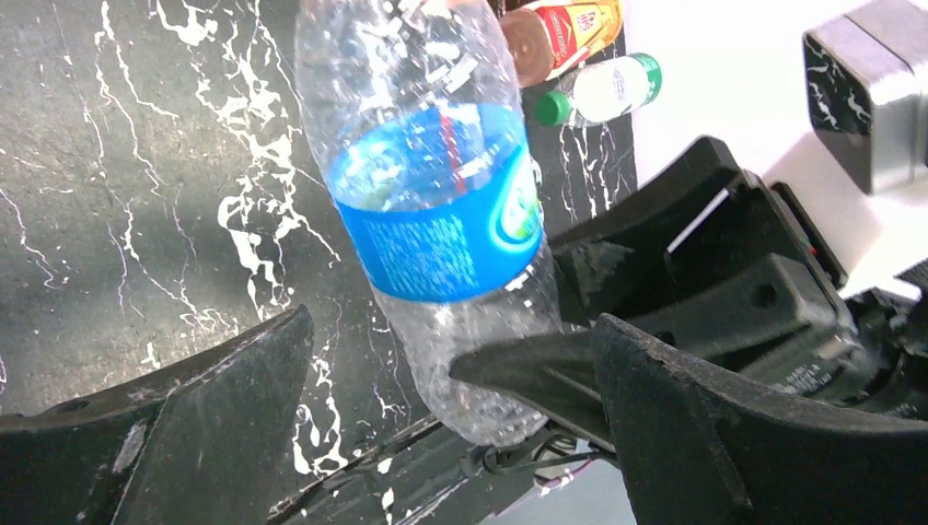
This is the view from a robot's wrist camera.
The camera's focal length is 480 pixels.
[INFO] end effector lateral offset to the bottle @ [414, 123] (cm; count right as positive): -1
[INFO] remaining stroke from the jaw tips to the bottle @ [414, 123] (cm): 3
